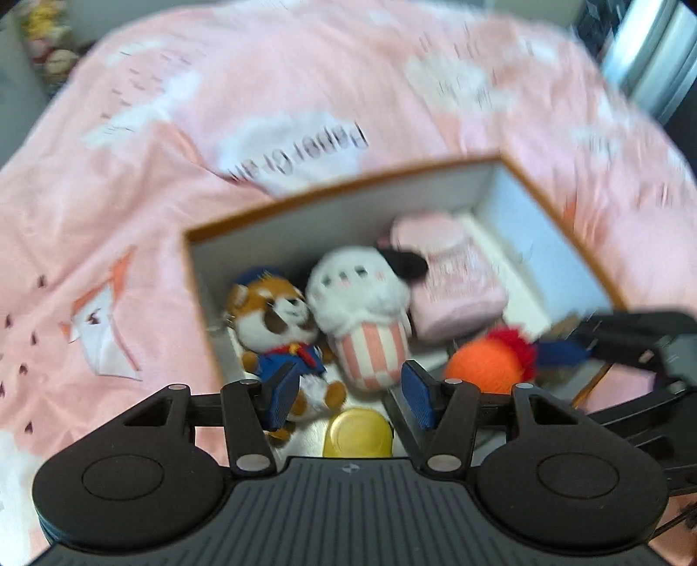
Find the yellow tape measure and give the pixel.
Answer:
(357,433)

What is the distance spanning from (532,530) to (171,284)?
1.005 ft

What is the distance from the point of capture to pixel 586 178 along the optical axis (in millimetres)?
356

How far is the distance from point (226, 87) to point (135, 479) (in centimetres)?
48.2

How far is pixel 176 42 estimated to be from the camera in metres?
0.51

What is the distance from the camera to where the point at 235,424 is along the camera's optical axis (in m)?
0.07

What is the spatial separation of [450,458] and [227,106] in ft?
1.48

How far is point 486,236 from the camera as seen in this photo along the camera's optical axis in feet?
1.09

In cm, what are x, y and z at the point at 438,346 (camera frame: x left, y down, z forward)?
(-6.9, 4.6, 25.1)

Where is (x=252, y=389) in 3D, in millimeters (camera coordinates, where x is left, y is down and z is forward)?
(31, 32, 97)

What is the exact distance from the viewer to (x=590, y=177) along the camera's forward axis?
1.173 ft

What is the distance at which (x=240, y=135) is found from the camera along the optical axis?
36.0cm

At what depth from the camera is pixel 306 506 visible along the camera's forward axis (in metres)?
0.05

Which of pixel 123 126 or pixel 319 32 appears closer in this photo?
pixel 123 126

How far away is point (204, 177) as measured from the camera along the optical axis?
0.33m

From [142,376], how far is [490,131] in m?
0.51

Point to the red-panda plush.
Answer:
(279, 320)

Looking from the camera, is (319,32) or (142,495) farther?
(319,32)
